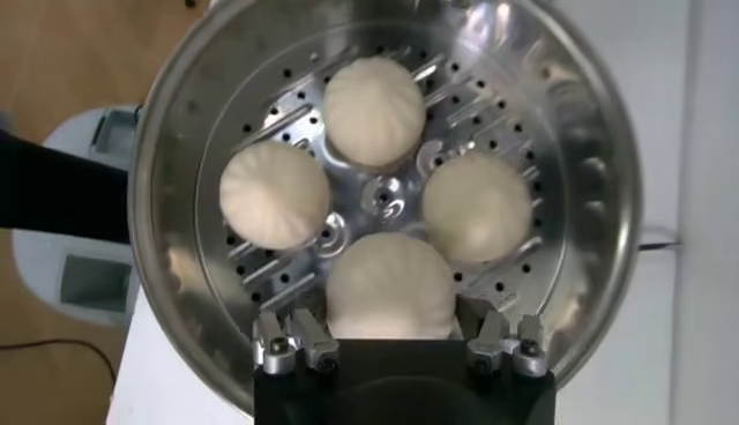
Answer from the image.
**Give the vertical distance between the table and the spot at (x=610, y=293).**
8.6 inches.

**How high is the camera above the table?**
17.1 inches.

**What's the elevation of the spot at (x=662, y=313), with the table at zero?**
0.0 inches.

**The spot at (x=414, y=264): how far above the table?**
9.4 inches.

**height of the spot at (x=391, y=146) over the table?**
7.2 inches.

